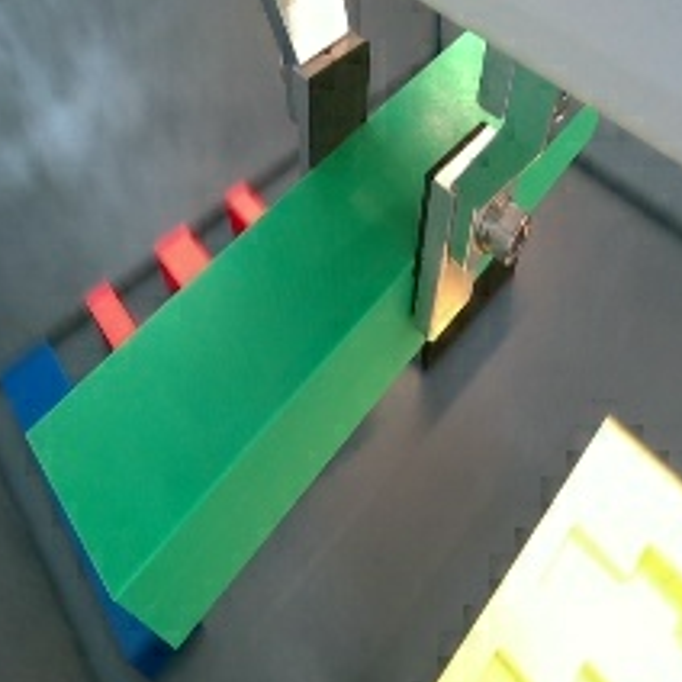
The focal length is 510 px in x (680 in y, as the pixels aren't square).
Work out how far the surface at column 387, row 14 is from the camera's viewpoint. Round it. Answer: Depth: 23 inches.
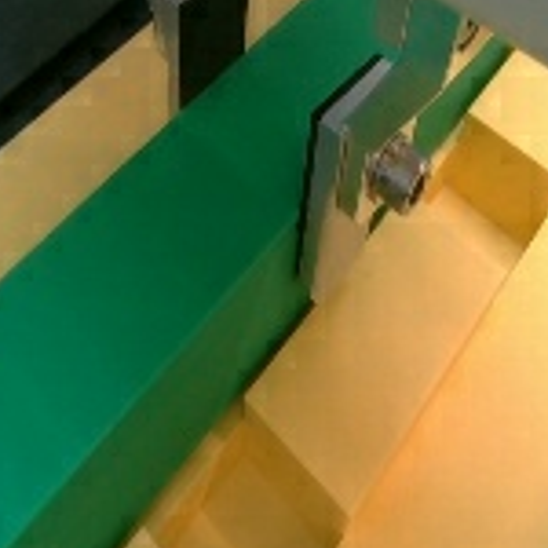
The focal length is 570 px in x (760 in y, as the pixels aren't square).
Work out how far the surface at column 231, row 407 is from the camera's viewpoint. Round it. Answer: Depth: 6 inches.
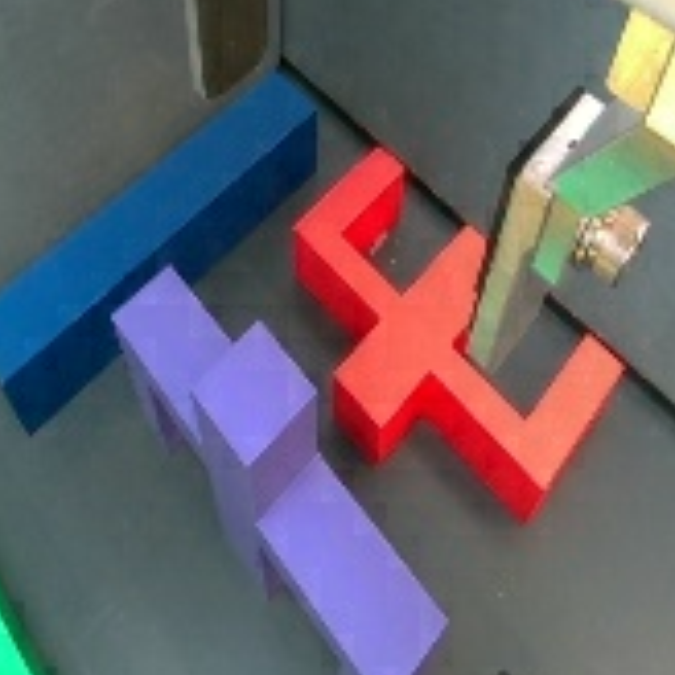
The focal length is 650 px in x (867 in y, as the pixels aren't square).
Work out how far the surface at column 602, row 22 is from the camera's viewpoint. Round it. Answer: Depth: 13 inches.
